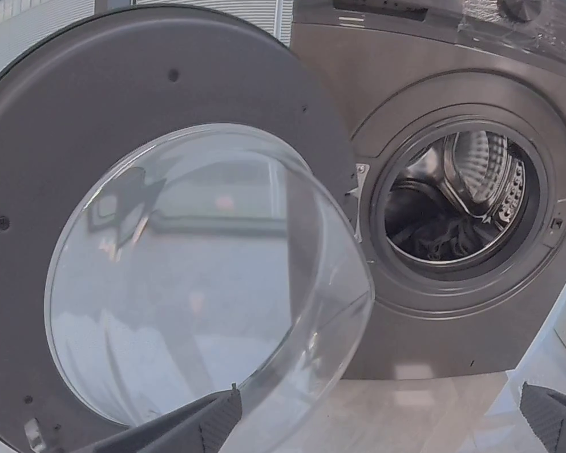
Operator: Which is more close to camera, pixel <563, 117> or pixel <538, 299>?
[A] pixel <538, 299>
[B] pixel <563, 117>
Robot: B
Operator: Please report the distance between the lens and pixel <481, 359>.
[A] 561mm
[B] 277mm
[C] 137mm
[D] 1136mm
Robot: A
Operator: Measure how much further back pixel <442, 260> is relative to pixel <380, 97>.
[A] 387mm
[B] 1601mm
[C] 190mm
[D] 787mm
Robot: C
Operator: How far is pixel <117, 108> from me, looking through this camera?
[A] 306mm
[B] 165mm
Robot: B
Operator: How far would I have to move to get from pixel <538, 299> to pixel <563, 117> in a straight line?
[A] 756mm
[B] 391mm
Robot: B
Operator: How far is pixel <308, 50> from me, looking through this camera?
[A] 190mm
[B] 356mm
[C] 1254mm
[D] 668mm
Robot: B
Operator: What's the straight distance from pixel <442, 260> over to pixel <308, 50>?
[A] 473mm
[B] 968mm
[C] 1978mm
[D] 4042mm
Robot: A
